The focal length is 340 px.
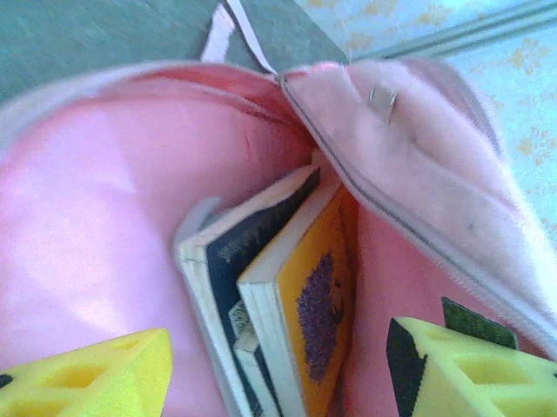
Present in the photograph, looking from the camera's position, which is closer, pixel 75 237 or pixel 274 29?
pixel 75 237

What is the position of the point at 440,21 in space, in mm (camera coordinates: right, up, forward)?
(273, 309, 556)

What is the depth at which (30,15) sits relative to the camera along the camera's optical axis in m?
0.205

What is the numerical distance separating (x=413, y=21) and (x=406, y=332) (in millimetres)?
615

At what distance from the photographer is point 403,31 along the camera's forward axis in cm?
58.1

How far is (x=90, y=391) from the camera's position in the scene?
2.37 inches

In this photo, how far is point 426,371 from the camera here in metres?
0.069

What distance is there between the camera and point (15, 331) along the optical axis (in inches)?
6.83

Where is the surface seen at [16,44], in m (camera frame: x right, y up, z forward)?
(-0.150, 0.096, 0.197)

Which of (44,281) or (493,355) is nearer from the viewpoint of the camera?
(493,355)

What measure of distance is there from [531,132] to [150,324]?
0.597 m

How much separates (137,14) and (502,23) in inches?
21.82

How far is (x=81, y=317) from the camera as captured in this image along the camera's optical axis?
0.198 meters

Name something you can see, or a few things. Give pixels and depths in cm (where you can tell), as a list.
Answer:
- navy book (231, 252): 21.3 cm
- yellow book (300, 304)

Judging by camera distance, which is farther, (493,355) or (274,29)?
(274,29)

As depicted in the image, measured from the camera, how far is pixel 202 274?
19.7cm

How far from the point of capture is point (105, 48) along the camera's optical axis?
0.243m
